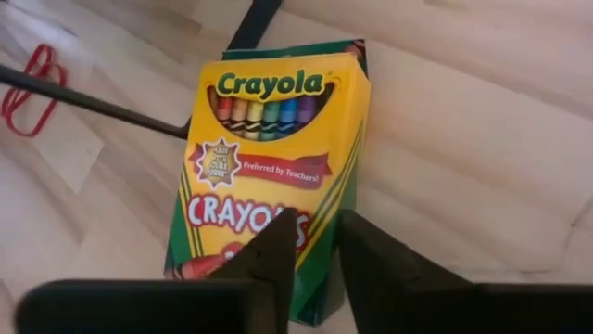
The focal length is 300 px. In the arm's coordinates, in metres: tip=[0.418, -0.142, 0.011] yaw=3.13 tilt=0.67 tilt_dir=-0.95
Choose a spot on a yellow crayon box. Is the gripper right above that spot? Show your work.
Yellow crayon box: pixel (270, 158)
Spot straight below the gripper: (322, 219)
Offset right in the picture ≈ -0.018 m
Offset up in the picture ≈ 0.023 m
Picture right, in the arm's axes = (cos(yaw), sin(yaw)) = (cos(3.13), sin(3.13)) = (-1.000, 0.012)
Picture up, in the arm's axes = (-sin(yaw), cos(yaw)) = (-0.012, -1.000)
Move = offset right × picture right + offset up × picture up = -0.018 × (-1.000, 0.012) + 0.023 × (-0.012, -1.000) = (0.018, -0.023) m
New position = tip + move = (0.418, -0.142) + (0.018, -0.023) = (0.436, -0.165) m
Length of the move = √(0.018² + (-0.023)²) = 0.029 m
Lined up (within 0.02 m)? 0.029 ≥ 0.02, so no
